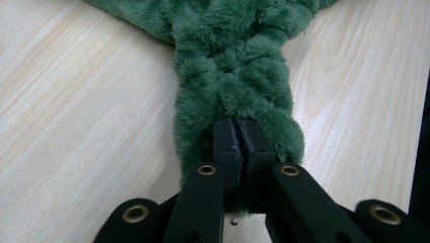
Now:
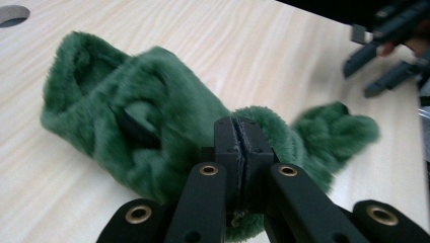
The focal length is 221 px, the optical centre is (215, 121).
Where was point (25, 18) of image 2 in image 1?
out of view
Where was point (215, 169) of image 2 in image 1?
on the gripper
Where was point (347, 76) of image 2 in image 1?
out of view
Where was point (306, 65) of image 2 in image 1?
out of view
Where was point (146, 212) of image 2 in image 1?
on the gripper
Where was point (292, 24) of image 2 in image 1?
out of view
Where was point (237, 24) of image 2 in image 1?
out of view
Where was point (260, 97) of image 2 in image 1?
out of view
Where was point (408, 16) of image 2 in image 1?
out of view
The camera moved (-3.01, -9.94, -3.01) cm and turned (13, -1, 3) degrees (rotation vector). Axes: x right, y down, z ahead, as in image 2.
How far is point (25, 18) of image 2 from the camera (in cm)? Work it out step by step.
Match in image 1: out of view, so can't triangulate
Depth by eye ≈ 28.8 cm
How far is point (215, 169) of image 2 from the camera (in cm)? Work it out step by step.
Match in image 1: it moves with the camera, so can't triangulate
Depth by eye ≈ 7.5 cm
